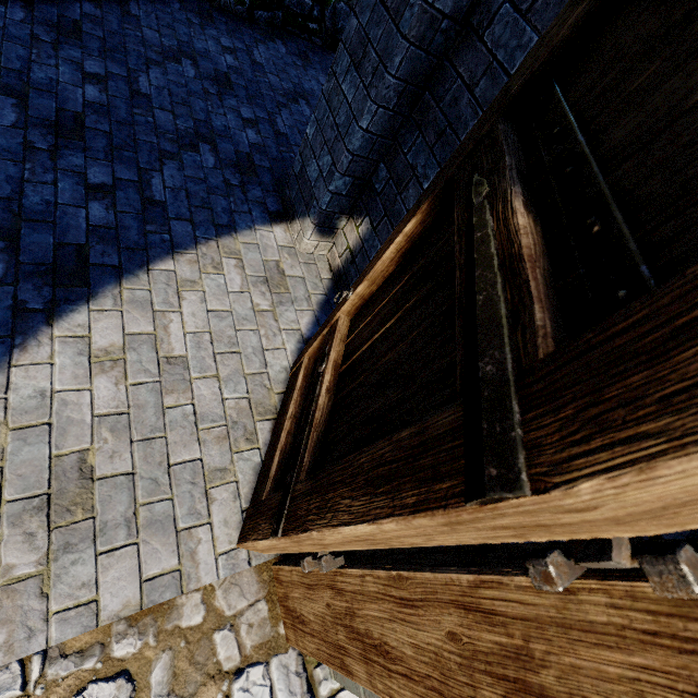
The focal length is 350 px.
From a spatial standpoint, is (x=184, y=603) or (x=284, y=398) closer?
(x=184, y=603)

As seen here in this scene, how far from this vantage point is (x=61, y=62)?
10.7ft

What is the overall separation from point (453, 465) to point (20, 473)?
228 centimetres

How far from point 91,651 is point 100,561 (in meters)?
0.38

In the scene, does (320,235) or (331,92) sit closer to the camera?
(331,92)

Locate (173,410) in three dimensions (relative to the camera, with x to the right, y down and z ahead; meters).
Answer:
(-1.15, 0.41, 2.30)

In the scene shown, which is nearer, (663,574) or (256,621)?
(663,574)

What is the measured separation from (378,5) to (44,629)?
391cm

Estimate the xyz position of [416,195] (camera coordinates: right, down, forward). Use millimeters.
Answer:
(479, -1094, 2492)

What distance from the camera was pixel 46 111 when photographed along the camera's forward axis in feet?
9.62

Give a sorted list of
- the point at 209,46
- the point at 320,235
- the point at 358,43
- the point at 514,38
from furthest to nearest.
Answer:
the point at 209,46
the point at 320,235
the point at 358,43
the point at 514,38

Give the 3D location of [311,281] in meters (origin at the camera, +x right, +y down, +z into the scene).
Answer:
(-0.37, -0.65, 3.40)

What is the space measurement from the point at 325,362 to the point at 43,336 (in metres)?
1.79

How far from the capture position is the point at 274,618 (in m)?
2.04

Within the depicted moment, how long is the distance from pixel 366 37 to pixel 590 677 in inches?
128

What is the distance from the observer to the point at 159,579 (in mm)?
1879

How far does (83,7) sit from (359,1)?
11.4ft

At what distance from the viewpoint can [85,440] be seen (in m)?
2.01

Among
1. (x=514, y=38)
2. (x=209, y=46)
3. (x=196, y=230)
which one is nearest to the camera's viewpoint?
(x=514, y=38)

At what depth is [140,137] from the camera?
3.27m

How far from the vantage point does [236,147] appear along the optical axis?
3828mm

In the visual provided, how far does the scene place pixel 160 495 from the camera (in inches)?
80.9

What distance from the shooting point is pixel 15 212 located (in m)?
2.43
